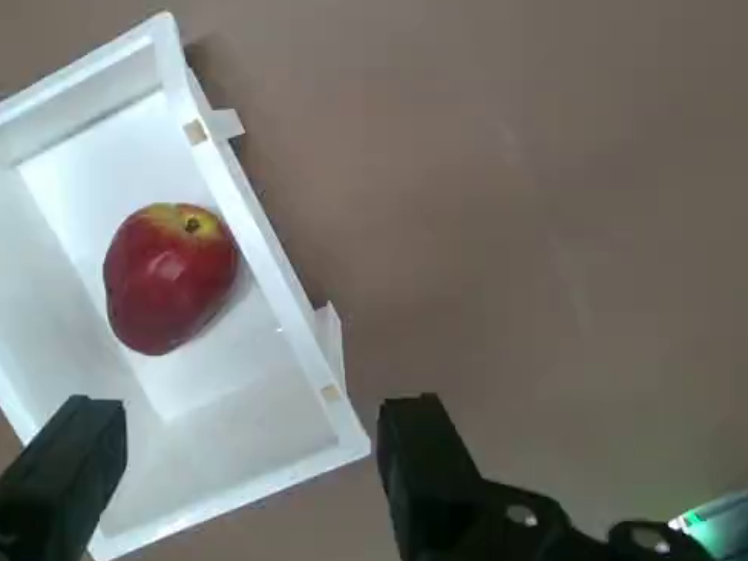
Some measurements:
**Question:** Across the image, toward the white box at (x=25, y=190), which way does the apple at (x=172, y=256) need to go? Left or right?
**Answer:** left

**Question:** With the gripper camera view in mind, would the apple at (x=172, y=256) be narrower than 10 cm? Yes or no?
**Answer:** yes

